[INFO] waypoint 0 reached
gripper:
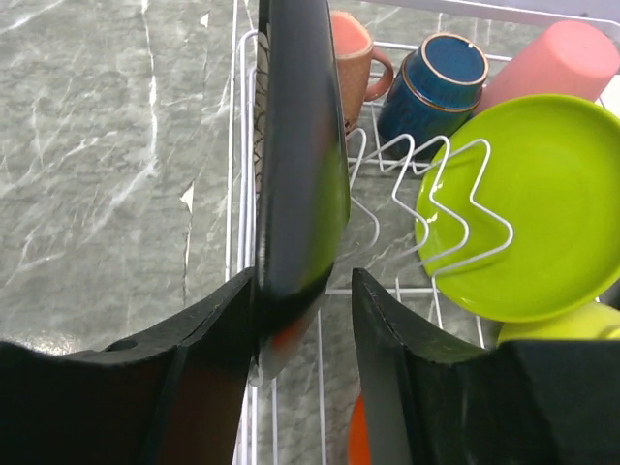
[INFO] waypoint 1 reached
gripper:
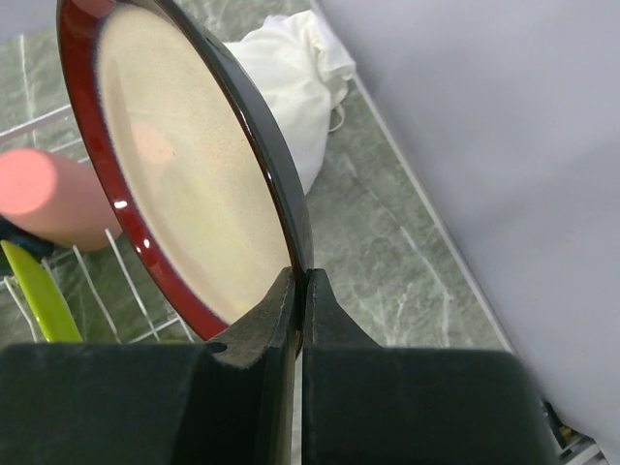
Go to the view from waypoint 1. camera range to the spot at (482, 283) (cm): 48
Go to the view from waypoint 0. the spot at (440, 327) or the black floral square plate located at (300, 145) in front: black floral square plate located at (300, 145)
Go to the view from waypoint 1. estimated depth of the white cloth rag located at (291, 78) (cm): 43
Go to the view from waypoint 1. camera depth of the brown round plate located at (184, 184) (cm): 20
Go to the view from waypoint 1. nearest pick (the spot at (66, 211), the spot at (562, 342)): spot at (66, 211)
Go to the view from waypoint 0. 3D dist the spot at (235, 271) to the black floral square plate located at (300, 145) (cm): 18
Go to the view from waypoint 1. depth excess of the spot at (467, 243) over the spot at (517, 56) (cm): 18
